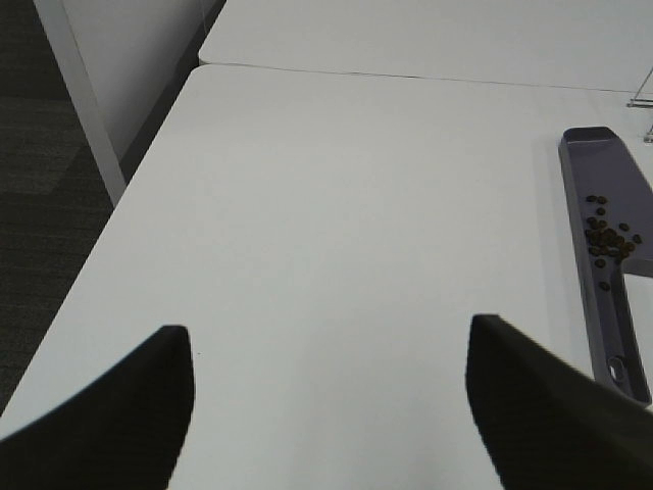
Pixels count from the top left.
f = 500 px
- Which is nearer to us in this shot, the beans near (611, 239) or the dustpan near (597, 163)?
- The beans.
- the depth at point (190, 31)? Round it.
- 91 centimetres.
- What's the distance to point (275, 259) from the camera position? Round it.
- 48 centimetres.
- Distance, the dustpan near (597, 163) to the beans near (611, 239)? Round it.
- 12 centimetres.
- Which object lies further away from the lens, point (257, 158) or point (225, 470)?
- Point (257, 158).
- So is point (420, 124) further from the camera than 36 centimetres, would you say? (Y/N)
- Y.
